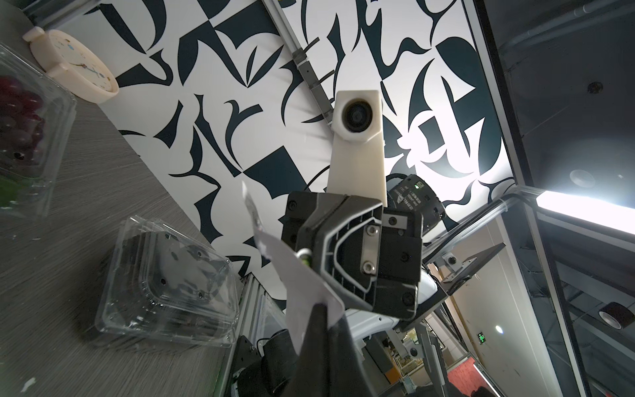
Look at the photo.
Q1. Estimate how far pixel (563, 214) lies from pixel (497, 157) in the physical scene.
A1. Approx. 9.0 in.

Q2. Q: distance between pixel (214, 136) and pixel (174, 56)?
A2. Approx. 7.7 in.

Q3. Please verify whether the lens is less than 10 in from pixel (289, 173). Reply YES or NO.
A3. NO.

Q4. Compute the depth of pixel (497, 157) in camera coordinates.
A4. Approx. 29.6 in.

